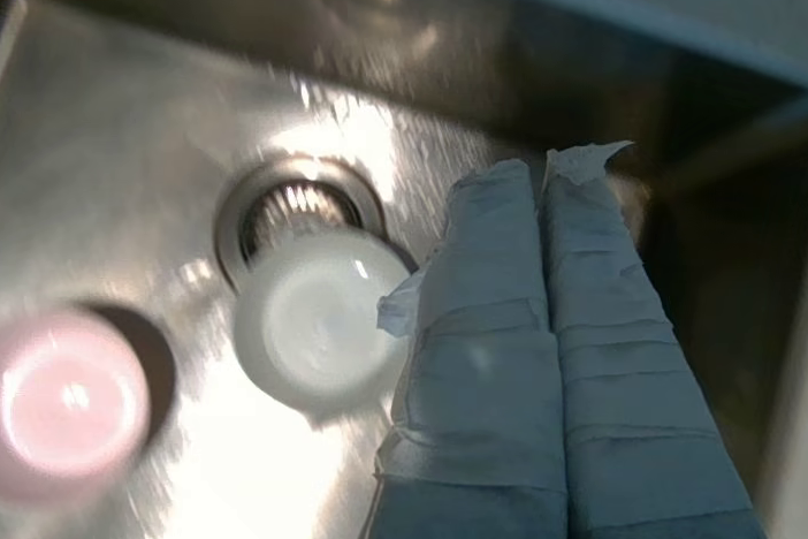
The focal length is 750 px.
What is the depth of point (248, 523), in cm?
50.2
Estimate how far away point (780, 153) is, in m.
0.390
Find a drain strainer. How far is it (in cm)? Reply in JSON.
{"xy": [296, 207], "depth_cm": 52.1}
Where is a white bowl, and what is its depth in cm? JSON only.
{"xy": [314, 320], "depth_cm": 51.2}
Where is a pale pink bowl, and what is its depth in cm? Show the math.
Position in the image: (46, 404)
Edges: (2, 326), (87, 494)
Span in pixels = √((87 − 2)² + (494 − 326)²) = 188 px
Physical span ≈ 12.5 cm
Distance = focal length × physical span ÷ span in pixels = 750 × 12.5 ÷ 188 = 49.9 cm
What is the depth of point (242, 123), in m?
0.518
